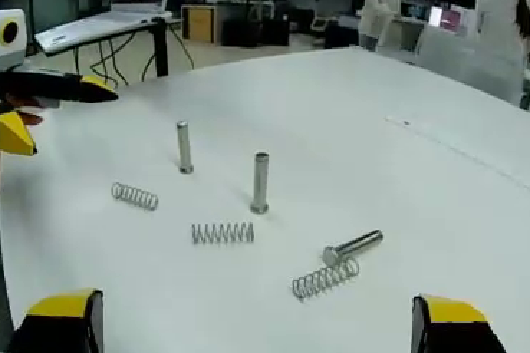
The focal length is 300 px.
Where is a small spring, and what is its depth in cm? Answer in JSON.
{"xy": [206, 233], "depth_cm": 25.7}
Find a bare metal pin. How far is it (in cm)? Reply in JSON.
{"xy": [187, 168], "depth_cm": 33.6}
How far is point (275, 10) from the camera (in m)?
5.339
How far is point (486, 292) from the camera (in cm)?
19.0
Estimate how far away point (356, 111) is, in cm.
52.1
